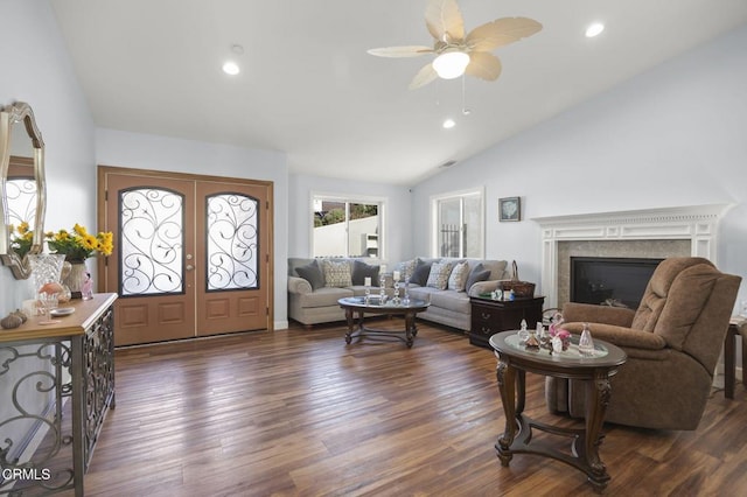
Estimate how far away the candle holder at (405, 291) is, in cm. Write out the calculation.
Opposite edges: (406, 277), (406, 304)
Actual size: about 33.6 cm
Size in pixels = 304 - 277 = 27 px
Focal length: about 370 px
Depth = focal length * actual size / size in pixels = 370 * 33.6 / 27 = 460.4 cm
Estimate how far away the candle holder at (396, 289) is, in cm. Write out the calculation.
Opposite edges: (396, 270), (396, 303)
Actual size: about 40.2 cm
Size in pixels = 303 - 270 = 33 px
Depth = focal length * actual size / size in pixels = 370 * 40.2 / 33 = 450.7 cm
